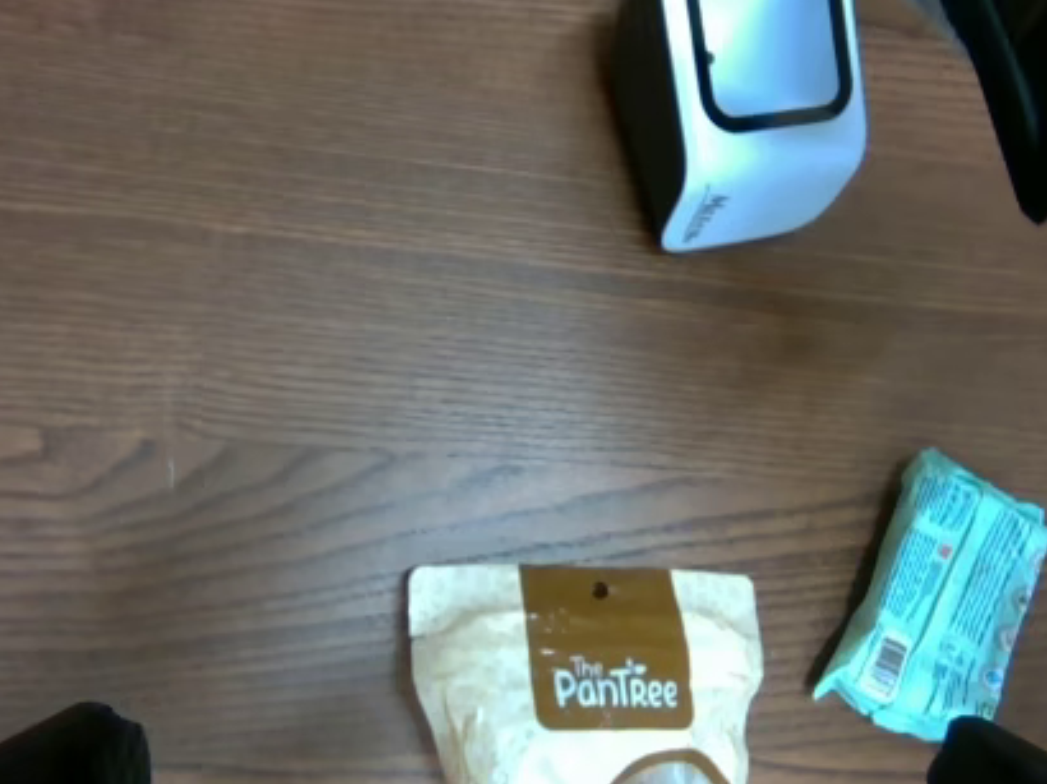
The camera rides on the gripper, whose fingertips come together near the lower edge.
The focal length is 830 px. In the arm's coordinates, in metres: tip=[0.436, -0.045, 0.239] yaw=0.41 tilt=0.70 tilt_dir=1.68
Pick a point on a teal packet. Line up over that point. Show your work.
Teal packet: at (918, 670)
Where the gripper would land: (374, 666)
Gap right in the picture ≈ 0.230 m
Gap up in the picture ≈ 0.000 m
Picture right, in the arm's axes = (cos(yaw), sin(yaw)) = (cos(0.41), sin(0.41)) = (0.917, 0.399)
Picture up, in the arm's axes = (-sin(yaw), cos(yaw)) = (-0.399, 0.917)
Move = gap right * picture right + gap up * picture up = 0.230 * (0.917, 0.399) + 0.000 * (-0.399, 0.917) = (0.211, 0.092) m
Target = tip + move = (0.436, -0.045) + (0.211, 0.092) = (0.647, 0.047) m
Distance to move = sqrt(0.211^2 + 0.092^2) = 0.230 m
Lined up to begin with (within 0.02 m)? 0.230 >= 0.02, so no
